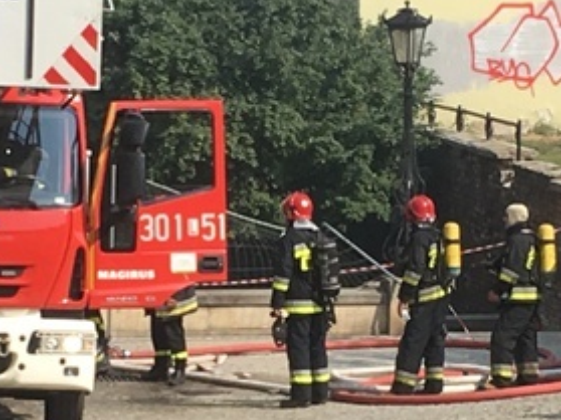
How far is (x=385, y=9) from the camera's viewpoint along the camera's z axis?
174ft

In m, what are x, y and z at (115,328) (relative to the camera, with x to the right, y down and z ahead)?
(-1.93, 1.39, 29.33)

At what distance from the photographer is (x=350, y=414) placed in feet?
68.8

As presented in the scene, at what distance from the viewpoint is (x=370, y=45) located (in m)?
43.6

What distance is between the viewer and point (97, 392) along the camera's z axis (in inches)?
918

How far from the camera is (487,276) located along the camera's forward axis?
39.8 meters

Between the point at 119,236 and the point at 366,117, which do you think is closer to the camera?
the point at 119,236

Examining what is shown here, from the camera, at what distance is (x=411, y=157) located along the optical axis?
27.4 metres

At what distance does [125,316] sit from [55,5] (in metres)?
11.4

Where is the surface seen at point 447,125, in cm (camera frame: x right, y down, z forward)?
(330, -167, 4983)

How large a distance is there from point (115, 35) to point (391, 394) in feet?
69.5

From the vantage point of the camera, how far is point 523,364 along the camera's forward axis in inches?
873

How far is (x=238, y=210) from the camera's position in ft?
136

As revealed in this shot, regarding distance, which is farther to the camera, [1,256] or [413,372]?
[413,372]

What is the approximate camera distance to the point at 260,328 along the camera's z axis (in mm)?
29508

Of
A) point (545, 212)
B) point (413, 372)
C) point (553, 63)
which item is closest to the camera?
point (413, 372)

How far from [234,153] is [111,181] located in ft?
71.2

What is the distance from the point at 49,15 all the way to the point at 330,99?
79.4 ft

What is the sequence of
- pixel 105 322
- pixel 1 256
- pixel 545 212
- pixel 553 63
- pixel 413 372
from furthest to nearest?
pixel 553 63
pixel 545 212
pixel 105 322
pixel 413 372
pixel 1 256

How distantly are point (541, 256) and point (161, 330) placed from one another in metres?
3.82

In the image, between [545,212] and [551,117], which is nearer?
[545,212]

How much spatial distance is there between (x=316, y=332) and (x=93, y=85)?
12.9ft

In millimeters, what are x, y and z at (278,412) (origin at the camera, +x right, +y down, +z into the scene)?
(-17, 1738, 21417)
